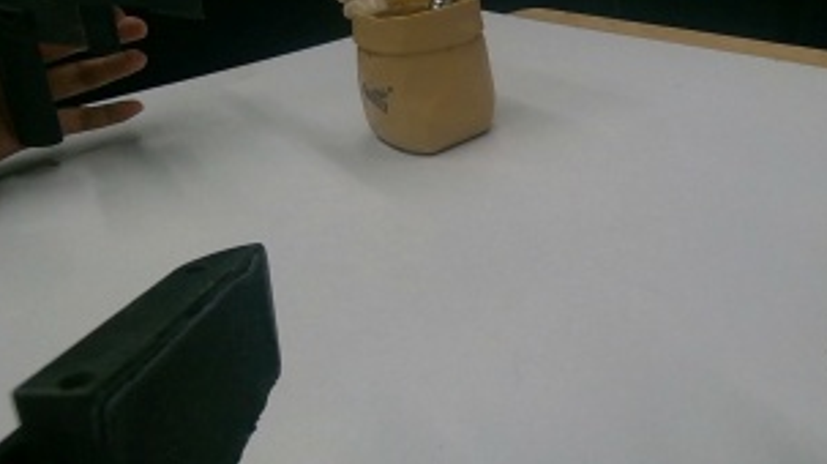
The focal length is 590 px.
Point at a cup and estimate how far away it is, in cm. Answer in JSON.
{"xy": [421, 55], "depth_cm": 30.9}
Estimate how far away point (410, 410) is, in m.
0.18
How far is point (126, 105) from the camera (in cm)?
42.7
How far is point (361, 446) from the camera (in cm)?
16.7
